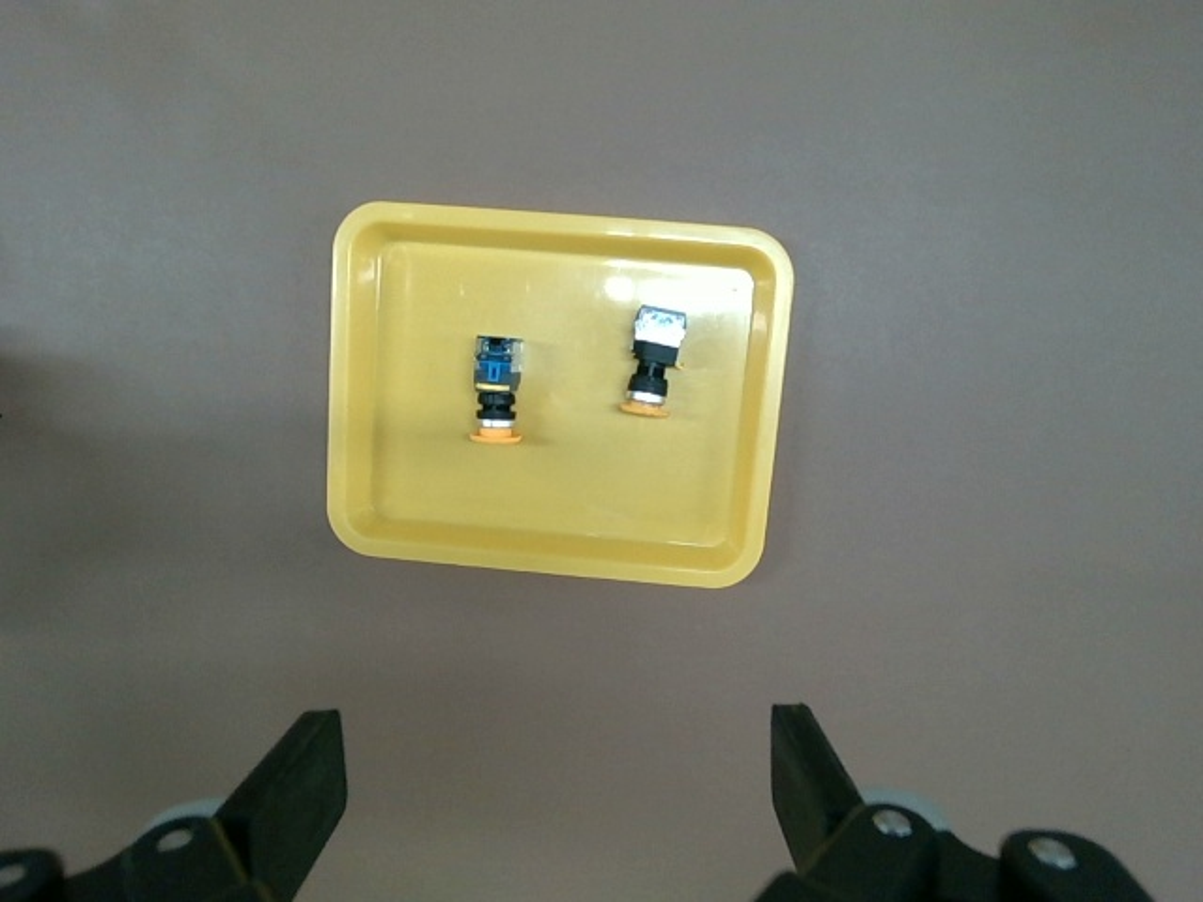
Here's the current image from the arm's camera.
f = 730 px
Q: Can you estimate how wide the yellow tray actually is in mm?
A: 330 mm.
Q: Find the depth of the yellow tray. Give it in mm.
A: 568 mm.
